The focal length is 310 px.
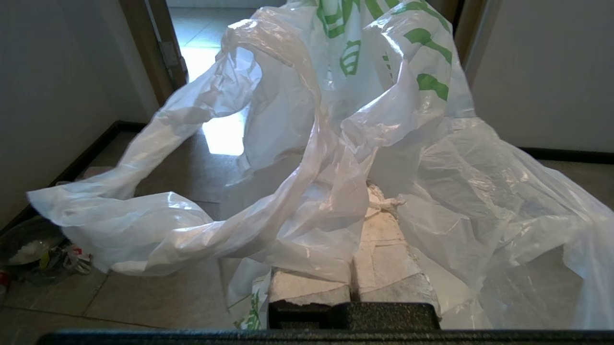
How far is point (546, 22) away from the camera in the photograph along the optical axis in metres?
0.883

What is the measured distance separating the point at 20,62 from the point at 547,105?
167.9 cm

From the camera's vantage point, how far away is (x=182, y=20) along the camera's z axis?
2.446 metres

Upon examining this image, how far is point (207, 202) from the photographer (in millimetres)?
1039

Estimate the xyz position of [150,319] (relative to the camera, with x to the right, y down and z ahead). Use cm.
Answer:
(-38.9, 36.0, 76.1)

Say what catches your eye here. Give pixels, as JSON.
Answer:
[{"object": "trash bag", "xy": [335, 158]}]

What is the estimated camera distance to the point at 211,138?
130.0cm

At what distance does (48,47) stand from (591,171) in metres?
1.922

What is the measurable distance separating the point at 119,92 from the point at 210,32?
1.266 m

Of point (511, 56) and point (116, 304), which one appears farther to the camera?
point (511, 56)

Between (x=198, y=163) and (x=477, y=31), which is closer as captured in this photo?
(x=477, y=31)

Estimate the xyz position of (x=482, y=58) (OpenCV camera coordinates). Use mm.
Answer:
(548, -362, 970)

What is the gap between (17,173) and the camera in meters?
0.943

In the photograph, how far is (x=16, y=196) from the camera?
3.104 ft

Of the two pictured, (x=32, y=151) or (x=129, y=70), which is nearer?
(x=32, y=151)

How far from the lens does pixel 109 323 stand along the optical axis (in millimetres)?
754

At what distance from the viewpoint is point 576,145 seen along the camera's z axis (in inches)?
44.61

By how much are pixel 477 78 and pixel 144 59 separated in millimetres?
1221
